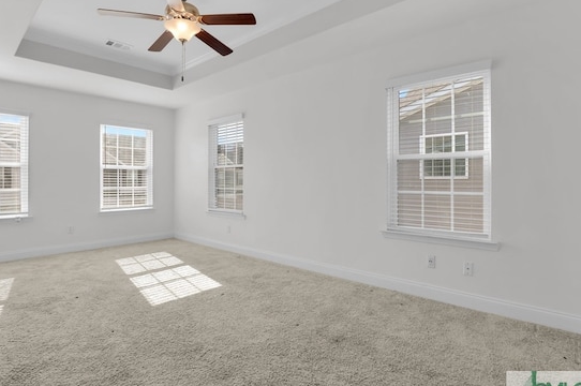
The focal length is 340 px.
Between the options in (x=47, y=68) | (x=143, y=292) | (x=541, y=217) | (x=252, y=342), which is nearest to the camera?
(x=252, y=342)

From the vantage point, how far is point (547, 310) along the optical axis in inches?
108

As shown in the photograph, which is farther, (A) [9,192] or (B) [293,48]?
(A) [9,192]

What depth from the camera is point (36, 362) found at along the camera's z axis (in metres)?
1.99

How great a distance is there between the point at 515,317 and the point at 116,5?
14.7 ft

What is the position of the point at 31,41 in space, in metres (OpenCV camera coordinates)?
(-2.97, -1.74, 3.68)

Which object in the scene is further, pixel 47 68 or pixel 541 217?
pixel 47 68

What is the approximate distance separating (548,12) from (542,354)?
251 centimetres

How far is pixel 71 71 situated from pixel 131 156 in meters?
1.99

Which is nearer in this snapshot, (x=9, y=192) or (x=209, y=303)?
(x=209, y=303)

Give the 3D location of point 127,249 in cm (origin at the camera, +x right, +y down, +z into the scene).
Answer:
(-265, 91, 533)

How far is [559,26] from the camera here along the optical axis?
2667 millimetres

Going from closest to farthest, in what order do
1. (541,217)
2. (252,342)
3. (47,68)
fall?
(252,342) → (541,217) → (47,68)

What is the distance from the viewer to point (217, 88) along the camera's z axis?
496 centimetres

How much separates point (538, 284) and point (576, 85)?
1.54 meters

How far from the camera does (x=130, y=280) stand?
3.70 m

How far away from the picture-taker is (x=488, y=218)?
3.00m

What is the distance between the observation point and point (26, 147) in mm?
4641

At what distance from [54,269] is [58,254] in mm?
988

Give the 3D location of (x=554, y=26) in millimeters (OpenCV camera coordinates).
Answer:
(2026, -1284, 2682)

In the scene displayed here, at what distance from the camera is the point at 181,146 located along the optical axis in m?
6.24

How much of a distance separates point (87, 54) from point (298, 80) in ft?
8.94

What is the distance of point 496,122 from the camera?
292 centimetres
